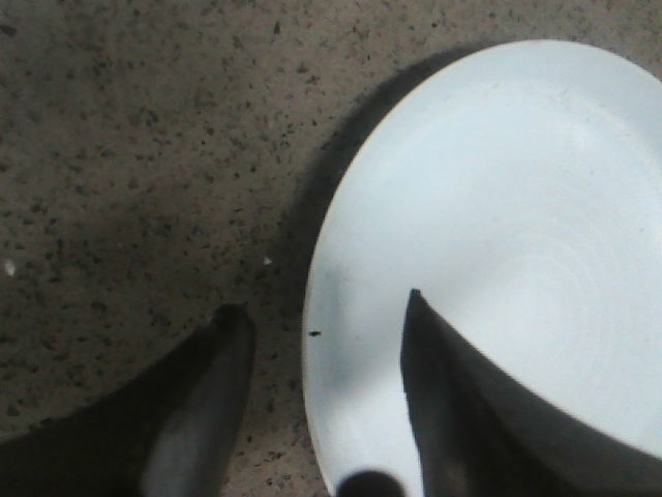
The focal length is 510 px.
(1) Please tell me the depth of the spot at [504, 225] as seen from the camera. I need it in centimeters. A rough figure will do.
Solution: ~17 centimeters
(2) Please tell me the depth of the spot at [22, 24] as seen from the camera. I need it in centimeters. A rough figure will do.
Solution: ~13 centimeters
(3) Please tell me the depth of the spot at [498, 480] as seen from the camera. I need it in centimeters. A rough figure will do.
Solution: ~7 centimeters
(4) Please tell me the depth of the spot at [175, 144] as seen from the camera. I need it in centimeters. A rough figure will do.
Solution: ~14 centimeters
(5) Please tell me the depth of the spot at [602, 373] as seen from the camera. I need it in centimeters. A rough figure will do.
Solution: ~19 centimeters
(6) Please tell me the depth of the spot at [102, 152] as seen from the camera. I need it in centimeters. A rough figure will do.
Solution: ~14 centimeters
